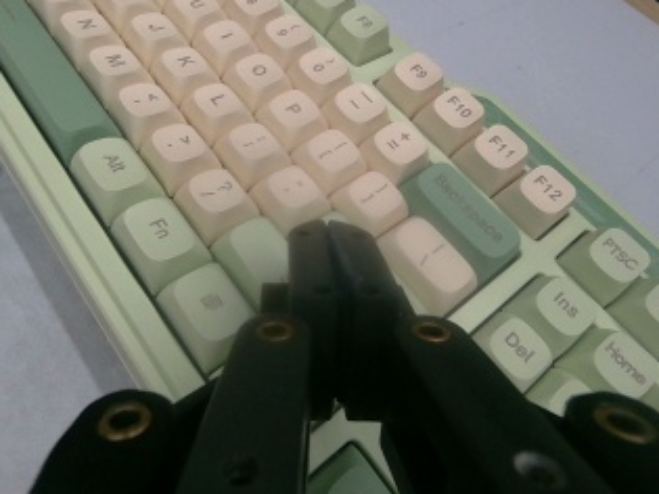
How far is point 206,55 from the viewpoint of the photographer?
149mm

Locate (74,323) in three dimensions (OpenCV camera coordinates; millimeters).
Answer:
(-70, 21, 119)

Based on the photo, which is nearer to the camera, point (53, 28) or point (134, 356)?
point (134, 356)

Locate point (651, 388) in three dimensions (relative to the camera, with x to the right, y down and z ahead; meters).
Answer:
(0.079, 0.035, 0.118)

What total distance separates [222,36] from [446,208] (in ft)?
0.30

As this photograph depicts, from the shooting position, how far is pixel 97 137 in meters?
0.12

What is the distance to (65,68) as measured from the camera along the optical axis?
128mm

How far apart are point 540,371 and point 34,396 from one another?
0.415 feet

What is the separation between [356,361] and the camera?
0.08m

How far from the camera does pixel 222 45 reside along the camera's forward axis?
14.8 cm

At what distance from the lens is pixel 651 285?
13.4cm

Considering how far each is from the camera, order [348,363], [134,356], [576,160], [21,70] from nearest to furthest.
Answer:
[348,363] < [134,356] < [21,70] < [576,160]

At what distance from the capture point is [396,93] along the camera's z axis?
0.16 m

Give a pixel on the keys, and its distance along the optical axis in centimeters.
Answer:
(266, 99), 14.3 centimeters

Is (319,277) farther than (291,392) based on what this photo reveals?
Yes

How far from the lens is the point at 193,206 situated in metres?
0.12

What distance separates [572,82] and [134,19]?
0.739 ft

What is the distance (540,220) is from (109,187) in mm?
122
